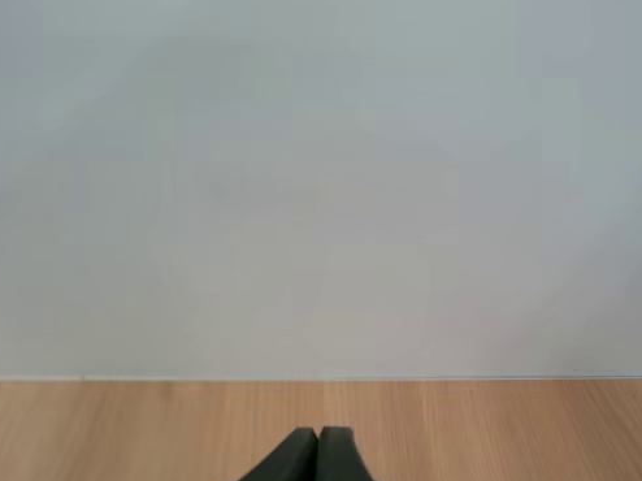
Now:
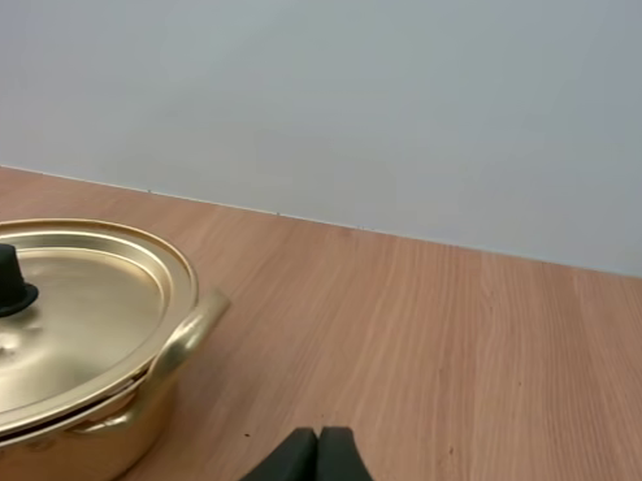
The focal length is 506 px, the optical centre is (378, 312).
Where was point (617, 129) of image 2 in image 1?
[439, 260]
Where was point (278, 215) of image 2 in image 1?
[84, 377]
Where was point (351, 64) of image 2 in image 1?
[117, 230]
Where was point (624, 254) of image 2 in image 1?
[471, 361]
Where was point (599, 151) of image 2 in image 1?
[425, 281]
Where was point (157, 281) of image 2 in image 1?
out of view
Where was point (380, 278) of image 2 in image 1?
[208, 465]
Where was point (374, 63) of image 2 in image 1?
[146, 226]
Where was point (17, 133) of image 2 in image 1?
out of view
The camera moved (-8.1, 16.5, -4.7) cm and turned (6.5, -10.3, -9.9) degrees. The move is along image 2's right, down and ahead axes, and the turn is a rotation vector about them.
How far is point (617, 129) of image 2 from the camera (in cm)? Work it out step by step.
Match in image 1: (439, 260)
Lens distortion: small
Without the rotation = (439, 260) rotated by (-6.5, 10.3, 9.9) degrees = (537, 336)
Shift in y = 336 - 129 = 207 px
Pixels from centre = 336 - 312 = 24 px
Depth = (focal length * move down - pixels from centre * move ahead) / shift = (506 * 16.5 - 24 * (-4.7)) / 207 = (8349 - (-112.8)) / 207 = 8461.8 / 207 = 40.9 cm
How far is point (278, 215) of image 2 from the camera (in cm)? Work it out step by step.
Match in image 1: (84, 377)
Lens distortion: small
Without the rotation = (84, 377) rotated by (-6.5, 10.3, 9.9) degrees = (181, 387)
Shift in y = 387 - 215 = 172 px
Pixels from centre = 387 - 312 = 75 px
Depth = (focal length * move down - pixels from centre * move ahead) / shift = (506 * 16.5 - 75 * (-4.7)) / 172 = (8349 - (-352.5)) / 172 = 8701.5 / 172 = 50.6 cm
